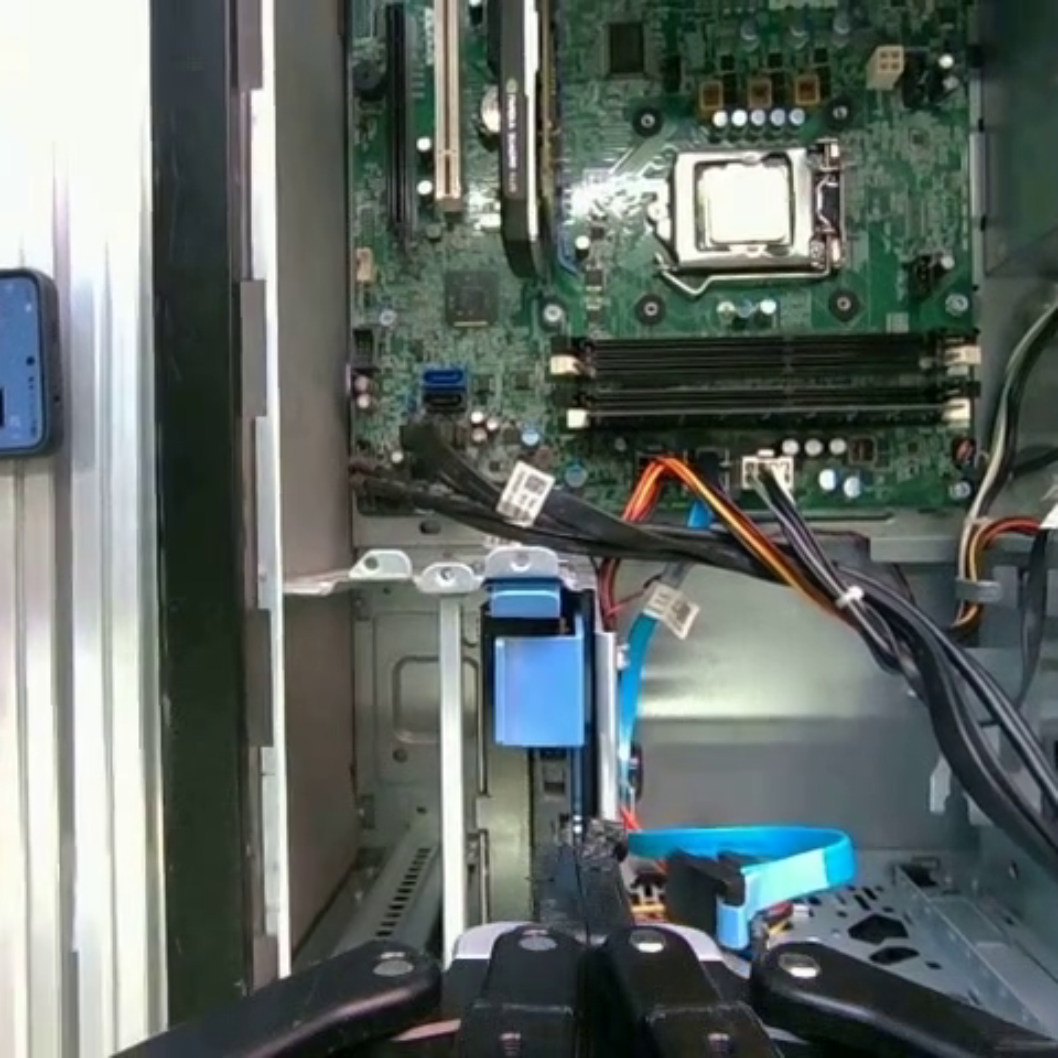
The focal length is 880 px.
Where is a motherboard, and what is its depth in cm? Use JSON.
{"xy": [657, 225], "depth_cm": 34.3}
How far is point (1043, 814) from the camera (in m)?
0.240
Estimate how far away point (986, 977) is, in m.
0.263
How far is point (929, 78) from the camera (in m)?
0.337
